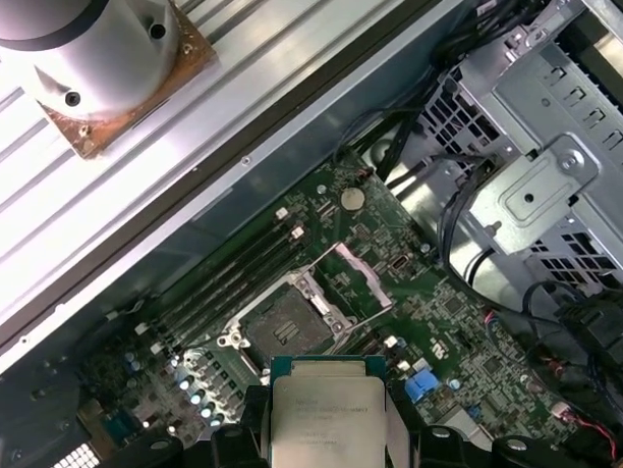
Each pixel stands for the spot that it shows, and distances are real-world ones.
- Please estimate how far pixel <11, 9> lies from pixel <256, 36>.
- Straight line: 19.4 centimetres.
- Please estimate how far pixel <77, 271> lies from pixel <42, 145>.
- Straight line: 25.2 centimetres.
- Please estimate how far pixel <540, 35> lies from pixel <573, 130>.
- Straight line: 7.1 centimetres.
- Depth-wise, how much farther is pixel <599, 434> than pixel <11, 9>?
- Pixel <599, 434> is farther by 5.9 centimetres.
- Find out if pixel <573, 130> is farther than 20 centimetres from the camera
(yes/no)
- Yes
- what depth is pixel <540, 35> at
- 23.5 centimetres or so.
